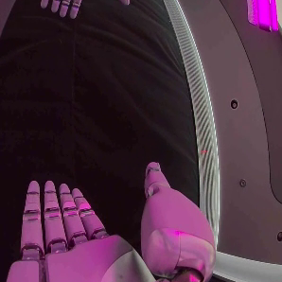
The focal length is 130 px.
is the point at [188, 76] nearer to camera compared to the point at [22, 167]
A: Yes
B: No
B
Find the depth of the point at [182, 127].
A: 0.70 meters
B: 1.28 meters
B
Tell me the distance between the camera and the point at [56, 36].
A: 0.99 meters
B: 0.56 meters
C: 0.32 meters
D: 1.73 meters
B
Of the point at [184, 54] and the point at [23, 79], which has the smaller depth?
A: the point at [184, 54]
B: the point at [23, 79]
B
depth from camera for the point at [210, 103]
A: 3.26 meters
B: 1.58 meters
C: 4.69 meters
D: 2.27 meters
B
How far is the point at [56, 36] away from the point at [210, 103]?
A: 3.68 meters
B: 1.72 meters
B
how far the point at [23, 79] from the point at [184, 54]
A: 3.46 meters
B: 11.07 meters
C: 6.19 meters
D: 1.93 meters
D
